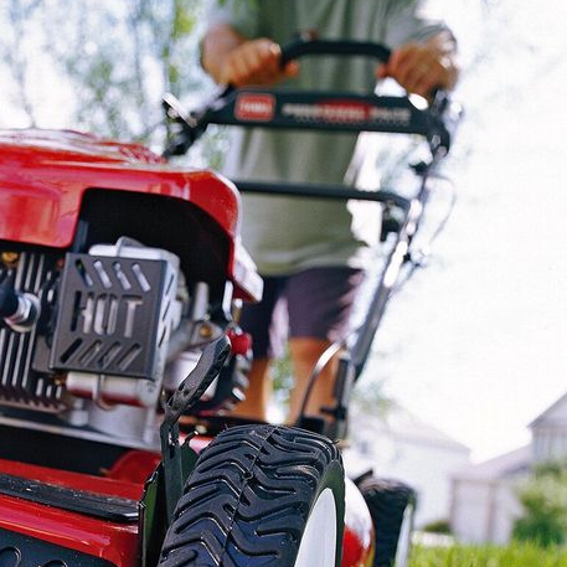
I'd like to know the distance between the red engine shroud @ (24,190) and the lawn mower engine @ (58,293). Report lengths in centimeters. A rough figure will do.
9cm.
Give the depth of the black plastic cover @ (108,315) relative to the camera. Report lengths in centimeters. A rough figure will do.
127cm.
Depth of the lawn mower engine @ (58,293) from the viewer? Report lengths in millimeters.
1284mm.
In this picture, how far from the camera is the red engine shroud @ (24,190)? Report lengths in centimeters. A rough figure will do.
130cm.
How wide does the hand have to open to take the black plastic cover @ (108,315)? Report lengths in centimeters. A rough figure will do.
9cm.
